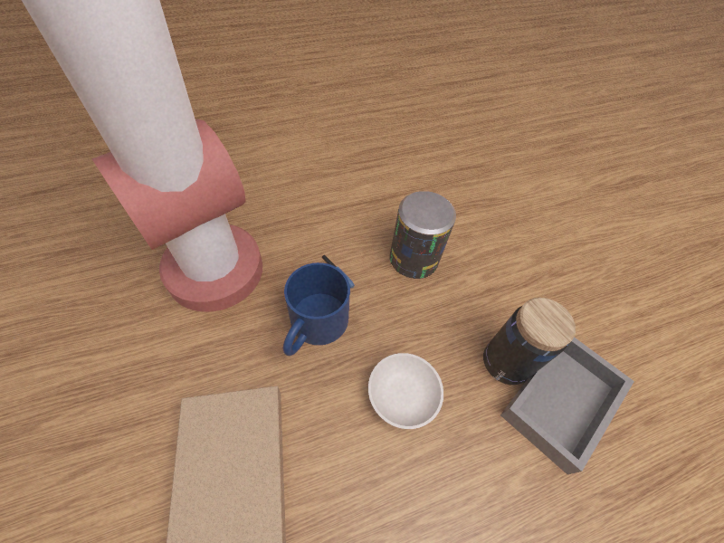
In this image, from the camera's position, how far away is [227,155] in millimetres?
386

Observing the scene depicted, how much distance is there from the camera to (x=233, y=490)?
0.375 meters

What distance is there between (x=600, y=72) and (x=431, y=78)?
41.9 cm

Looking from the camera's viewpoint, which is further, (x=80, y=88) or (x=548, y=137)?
(x=548, y=137)

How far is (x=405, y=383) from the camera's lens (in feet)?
1.544

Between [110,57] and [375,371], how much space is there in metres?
0.374

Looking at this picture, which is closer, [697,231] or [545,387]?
[545,387]

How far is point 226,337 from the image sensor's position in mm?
496

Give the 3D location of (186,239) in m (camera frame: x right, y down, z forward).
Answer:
(-0.194, -0.036, 0.426)

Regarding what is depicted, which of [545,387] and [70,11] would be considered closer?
[70,11]

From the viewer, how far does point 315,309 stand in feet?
1.705

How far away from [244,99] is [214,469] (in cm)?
68.4

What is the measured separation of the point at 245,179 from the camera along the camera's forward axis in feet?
2.149

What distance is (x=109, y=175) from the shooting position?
0.344 m

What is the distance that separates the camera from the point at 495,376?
475 millimetres

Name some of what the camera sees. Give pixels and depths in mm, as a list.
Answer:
- tray (568, 405): 467 mm
- jar (528, 340): 392 mm
- mug (316, 300): 528 mm
- can (421, 233): 473 mm

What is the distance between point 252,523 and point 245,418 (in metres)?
0.097

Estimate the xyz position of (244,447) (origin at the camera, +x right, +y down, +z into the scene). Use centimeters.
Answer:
(-12.1, 18.2, 39.7)
